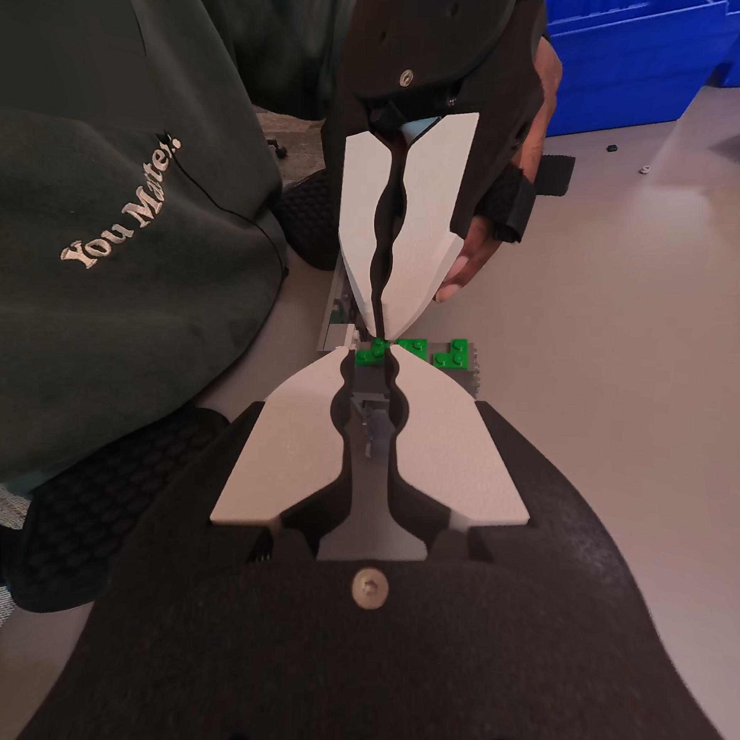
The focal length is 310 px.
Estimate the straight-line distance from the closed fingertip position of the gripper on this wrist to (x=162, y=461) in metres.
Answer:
0.226

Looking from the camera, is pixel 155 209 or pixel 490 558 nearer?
pixel 490 558

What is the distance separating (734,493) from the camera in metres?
0.196

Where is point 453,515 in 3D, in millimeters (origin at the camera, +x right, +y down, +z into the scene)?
(17, 30, 64)

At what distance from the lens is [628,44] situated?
314 mm

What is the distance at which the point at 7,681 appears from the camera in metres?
0.220

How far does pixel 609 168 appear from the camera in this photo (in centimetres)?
35.6

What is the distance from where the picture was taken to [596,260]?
0.299 m

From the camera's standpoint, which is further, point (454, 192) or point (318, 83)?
point (318, 83)

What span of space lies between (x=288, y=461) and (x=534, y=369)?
0.796 ft

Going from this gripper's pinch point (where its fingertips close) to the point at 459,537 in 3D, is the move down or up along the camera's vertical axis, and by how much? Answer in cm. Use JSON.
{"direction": "down", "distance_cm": 4.0}

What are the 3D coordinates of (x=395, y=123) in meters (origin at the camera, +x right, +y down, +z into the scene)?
(0.011, -0.111, 0.140)

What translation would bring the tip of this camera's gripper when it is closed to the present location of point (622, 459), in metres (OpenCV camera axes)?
(0.176, 0.071, 0.072)

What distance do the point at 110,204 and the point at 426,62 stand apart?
21.3cm

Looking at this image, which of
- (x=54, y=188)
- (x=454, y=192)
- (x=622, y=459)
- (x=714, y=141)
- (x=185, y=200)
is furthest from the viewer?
(x=714, y=141)

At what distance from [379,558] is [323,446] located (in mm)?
175

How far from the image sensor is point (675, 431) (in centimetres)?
21.9

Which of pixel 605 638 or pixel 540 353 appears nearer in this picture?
pixel 605 638

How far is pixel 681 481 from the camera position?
0.670 feet

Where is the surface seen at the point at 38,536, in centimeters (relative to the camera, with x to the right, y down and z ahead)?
(-26.5, 13.3, 24.8)

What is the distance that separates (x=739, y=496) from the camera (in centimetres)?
19.5

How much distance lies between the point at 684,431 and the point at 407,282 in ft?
0.770

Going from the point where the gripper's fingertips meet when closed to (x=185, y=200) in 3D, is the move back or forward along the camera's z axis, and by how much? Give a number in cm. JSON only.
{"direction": "forward", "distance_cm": 10.8}

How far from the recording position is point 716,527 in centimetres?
19.0

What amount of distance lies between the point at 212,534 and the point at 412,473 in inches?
1.70

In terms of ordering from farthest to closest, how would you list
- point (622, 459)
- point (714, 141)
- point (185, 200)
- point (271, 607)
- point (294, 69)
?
1. point (714, 141)
2. point (294, 69)
3. point (185, 200)
4. point (622, 459)
5. point (271, 607)

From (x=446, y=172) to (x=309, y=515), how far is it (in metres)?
0.128
